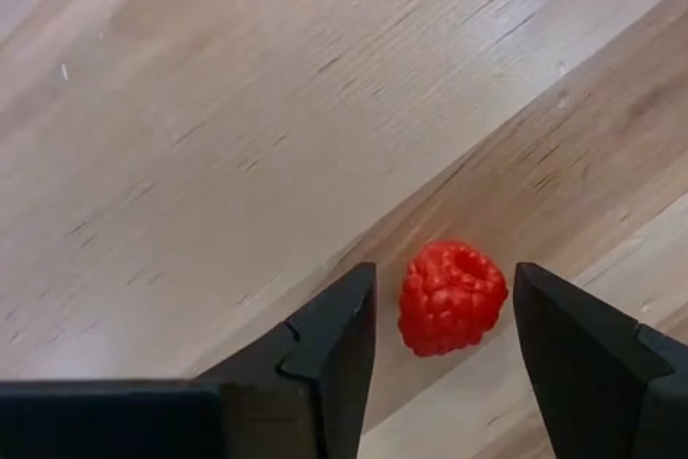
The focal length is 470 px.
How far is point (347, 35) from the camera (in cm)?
10.6
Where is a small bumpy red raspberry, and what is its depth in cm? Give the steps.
Pixel: (451, 297)
Endpoints: (452, 241), (452, 351)
Span in pixels = 351 − 241 = 110 px
True span ≈ 2.6 cm
Distance = focal length × true span / span in pixels = 470 × 2.6 / 110 = 11.1 cm
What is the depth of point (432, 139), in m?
0.114
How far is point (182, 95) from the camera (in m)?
0.106
